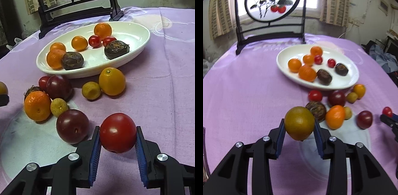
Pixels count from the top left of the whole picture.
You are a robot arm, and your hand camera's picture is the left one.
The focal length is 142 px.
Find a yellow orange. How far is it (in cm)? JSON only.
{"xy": [112, 81], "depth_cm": 18.1}
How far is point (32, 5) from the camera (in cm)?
86.9
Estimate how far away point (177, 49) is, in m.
0.262
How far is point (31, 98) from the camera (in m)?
0.171
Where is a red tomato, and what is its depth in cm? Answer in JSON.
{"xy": [117, 132], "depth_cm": 10.0}
